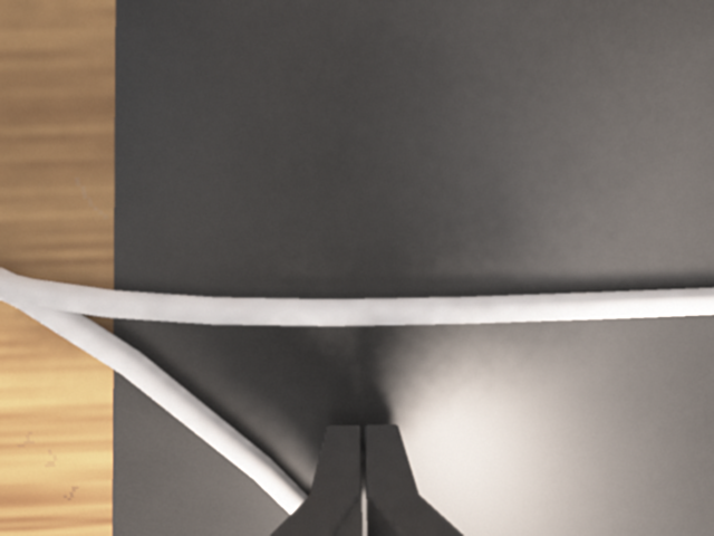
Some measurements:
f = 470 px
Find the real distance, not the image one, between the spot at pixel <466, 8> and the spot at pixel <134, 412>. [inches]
3.9 inches
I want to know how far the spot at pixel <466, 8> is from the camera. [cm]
7.6 centimeters
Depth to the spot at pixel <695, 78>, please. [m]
0.080 meters
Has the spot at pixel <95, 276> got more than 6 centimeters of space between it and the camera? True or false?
True
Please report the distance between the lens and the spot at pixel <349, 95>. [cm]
7.9 centimeters
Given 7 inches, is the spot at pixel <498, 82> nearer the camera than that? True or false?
True
